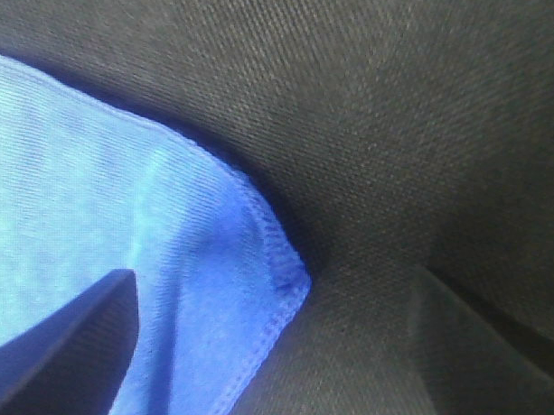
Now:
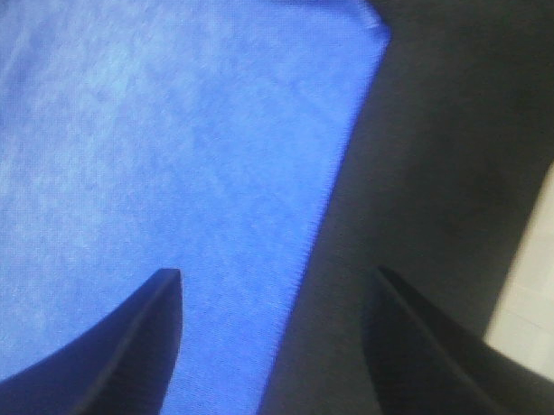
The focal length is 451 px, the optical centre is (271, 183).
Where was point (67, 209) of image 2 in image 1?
out of view
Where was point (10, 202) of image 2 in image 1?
out of view
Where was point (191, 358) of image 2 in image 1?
out of view
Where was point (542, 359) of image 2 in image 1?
out of view
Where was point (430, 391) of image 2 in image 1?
on the gripper
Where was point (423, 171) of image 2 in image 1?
out of view
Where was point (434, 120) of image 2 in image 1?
out of view
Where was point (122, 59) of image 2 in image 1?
out of view
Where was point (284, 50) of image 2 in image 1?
out of view
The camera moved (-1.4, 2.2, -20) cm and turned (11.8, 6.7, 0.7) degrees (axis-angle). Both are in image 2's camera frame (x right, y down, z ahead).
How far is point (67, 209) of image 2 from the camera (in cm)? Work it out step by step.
In image 1: out of view, so can't triangulate
Depth by eye ≈ 33.1 cm
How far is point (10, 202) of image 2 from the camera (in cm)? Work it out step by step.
In image 1: out of view, so can't triangulate
Depth by eye ≈ 33.6 cm
